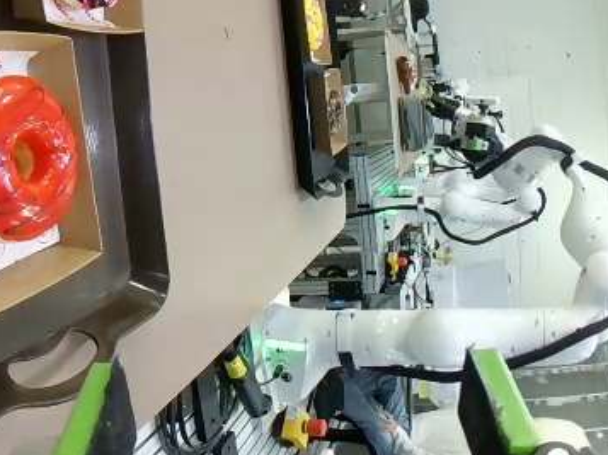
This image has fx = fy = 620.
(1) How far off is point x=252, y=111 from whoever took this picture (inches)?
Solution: ~30.7 in.
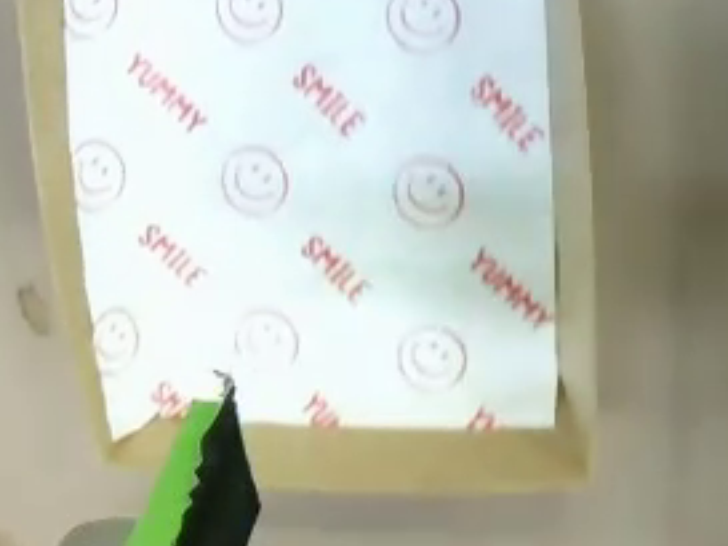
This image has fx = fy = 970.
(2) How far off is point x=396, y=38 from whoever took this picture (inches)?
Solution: ~9.1 in.
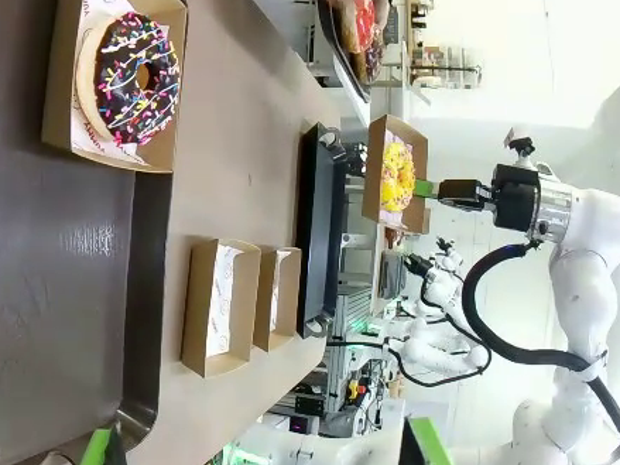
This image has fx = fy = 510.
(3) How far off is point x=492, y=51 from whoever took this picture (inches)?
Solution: ~172.8 in.
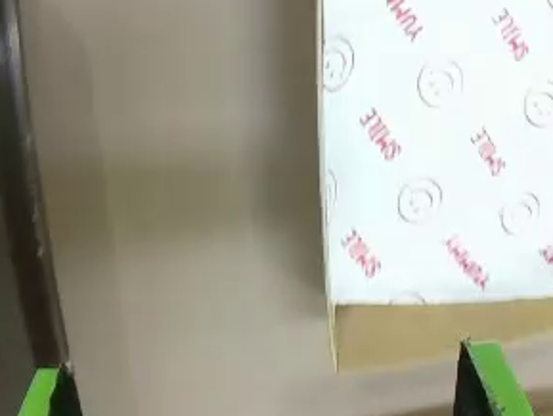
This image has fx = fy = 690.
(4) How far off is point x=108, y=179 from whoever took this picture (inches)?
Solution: ~8.9 in.
